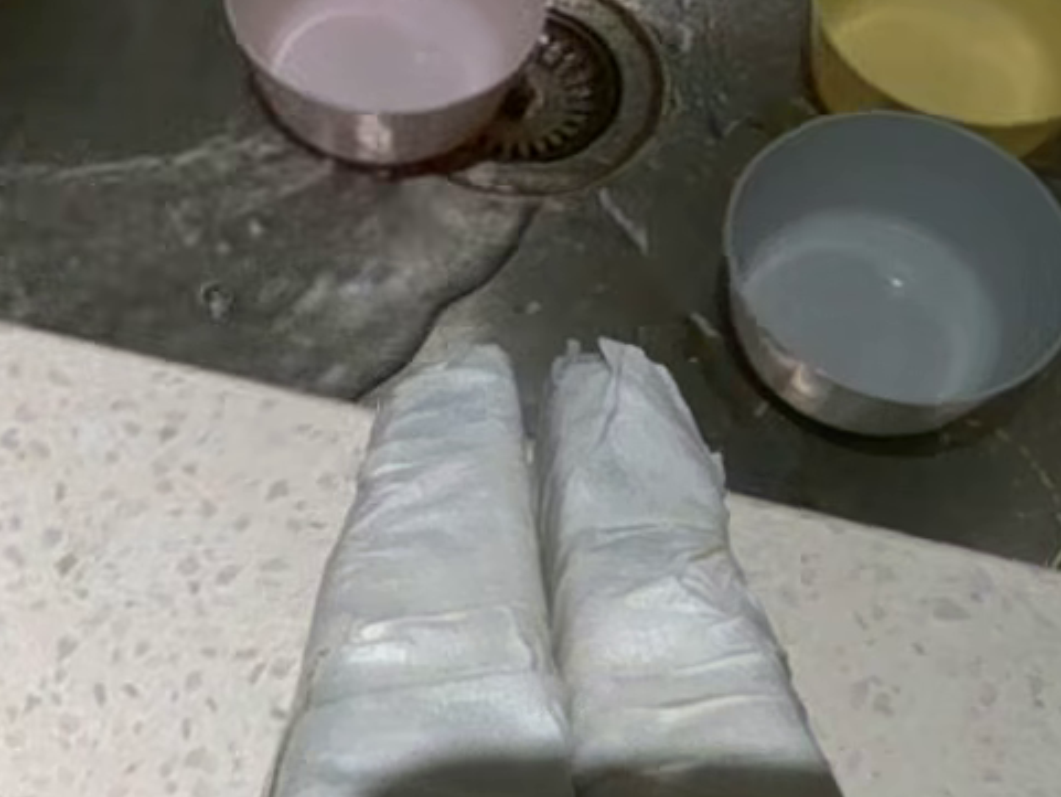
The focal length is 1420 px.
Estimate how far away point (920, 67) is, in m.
0.570
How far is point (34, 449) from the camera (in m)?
0.259
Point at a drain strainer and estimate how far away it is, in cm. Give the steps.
Location: (579, 113)
Edges: (520, 83), (640, 144)
Apparent span = sqrt((640 - 520)**2 + (144 - 83)**2) = 135 px
Physical span ~ 5.5 cm
Depth = focal length * physical span / apparent span = 1420 * 5.5 / 135 = 57.9 cm
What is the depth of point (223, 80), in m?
0.578
